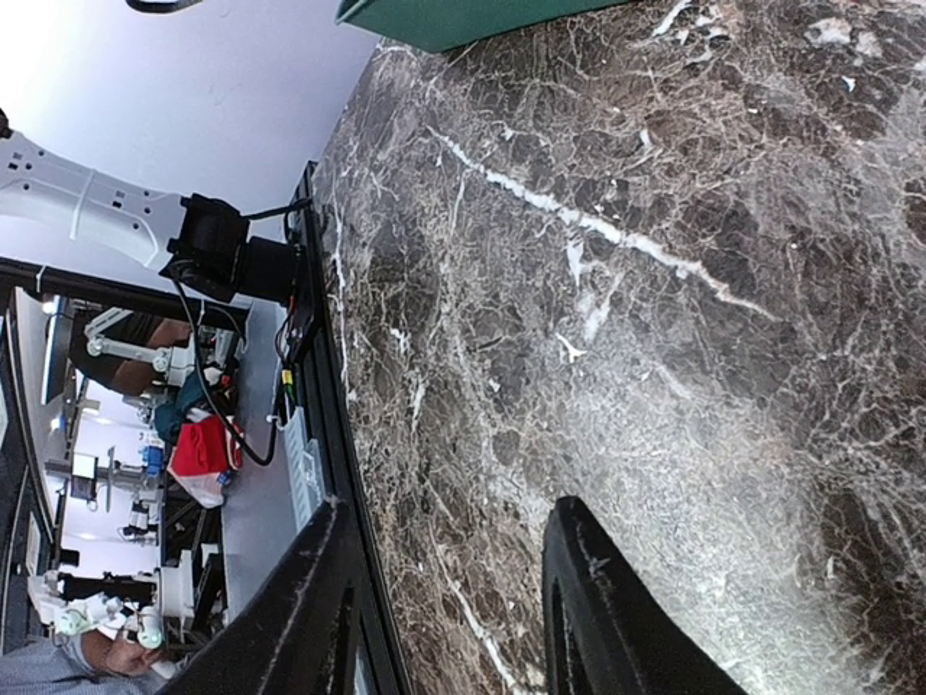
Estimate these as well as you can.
How far is the green divided bin at 428,25 displaced sideways from the gripper fingers (centimeters)?
Answer: left 1.8 cm
In the direction the gripper is pointing, how far off is the green divided bin at 428,25 (centimeters)?
Answer: about 30.2 cm
